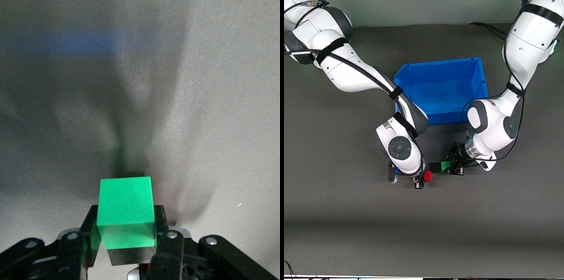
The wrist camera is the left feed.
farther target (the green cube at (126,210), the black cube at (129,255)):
the black cube
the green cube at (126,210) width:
33 millimetres
